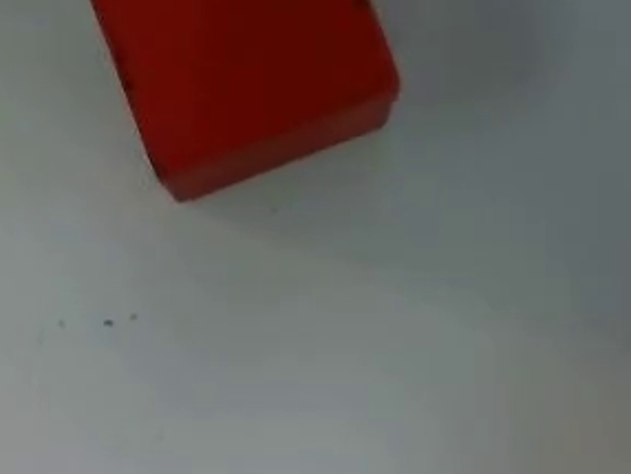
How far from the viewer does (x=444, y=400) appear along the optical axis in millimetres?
292

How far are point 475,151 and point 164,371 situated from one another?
0.083 metres

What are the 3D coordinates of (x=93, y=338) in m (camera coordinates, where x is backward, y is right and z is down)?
(-0.292, -0.049, 0.022)

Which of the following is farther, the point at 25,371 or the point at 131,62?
the point at 25,371

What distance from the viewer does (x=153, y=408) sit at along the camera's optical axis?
0.291m

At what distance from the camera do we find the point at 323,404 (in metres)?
0.291

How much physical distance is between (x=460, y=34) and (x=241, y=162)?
66 mm

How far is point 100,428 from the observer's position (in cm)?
29.0

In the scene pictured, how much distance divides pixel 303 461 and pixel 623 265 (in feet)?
0.265

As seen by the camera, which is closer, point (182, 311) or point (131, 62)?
point (131, 62)

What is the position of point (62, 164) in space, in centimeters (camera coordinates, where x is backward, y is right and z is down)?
(-29.6, -5.6, -1.6)

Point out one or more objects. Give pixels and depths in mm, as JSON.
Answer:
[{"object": "white table", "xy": [581, 406], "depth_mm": 292}, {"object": "red cube", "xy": [237, 25], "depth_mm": 249}]

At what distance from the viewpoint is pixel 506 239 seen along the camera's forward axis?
29.5cm

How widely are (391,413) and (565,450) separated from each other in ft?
0.123

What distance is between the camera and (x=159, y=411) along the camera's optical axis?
0.290 metres

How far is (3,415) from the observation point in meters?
0.290

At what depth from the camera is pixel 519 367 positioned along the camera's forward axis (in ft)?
0.960
